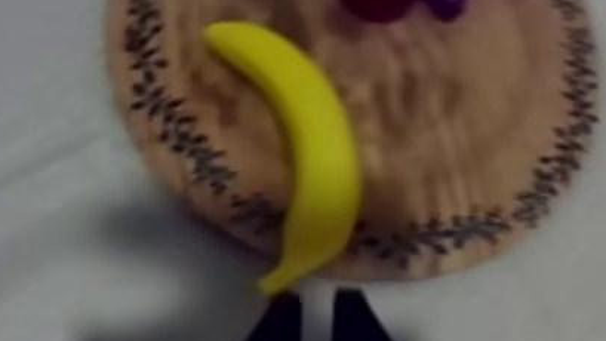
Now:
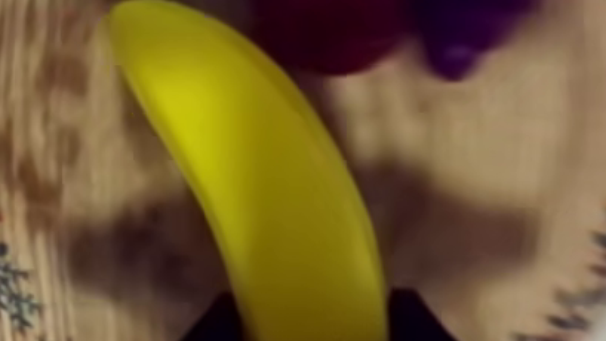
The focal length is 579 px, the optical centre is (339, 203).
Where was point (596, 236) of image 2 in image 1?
[564, 94]
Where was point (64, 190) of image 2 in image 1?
[240, 102]
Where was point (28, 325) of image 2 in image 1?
[218, 196]
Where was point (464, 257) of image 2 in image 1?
[490, 116]
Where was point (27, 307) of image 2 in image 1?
[216, 183]
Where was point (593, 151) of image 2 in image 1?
[543, 49]
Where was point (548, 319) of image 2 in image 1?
[554, 146]
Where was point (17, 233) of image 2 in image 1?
[206, 133]
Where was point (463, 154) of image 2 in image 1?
[471, 60]
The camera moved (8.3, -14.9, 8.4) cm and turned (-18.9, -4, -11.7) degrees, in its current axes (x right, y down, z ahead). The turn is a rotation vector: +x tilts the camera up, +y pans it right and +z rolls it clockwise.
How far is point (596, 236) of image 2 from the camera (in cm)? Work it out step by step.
Match in image 1: (564, 94)
Lens distortion: too large to triangulate
Depth by eye ≈ 20.1 cm
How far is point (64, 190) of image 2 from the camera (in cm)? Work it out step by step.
Match in image 1: (240, 102)
Lens distortion: too large to triangulate
Depth by eye ≈ 18.2 cm
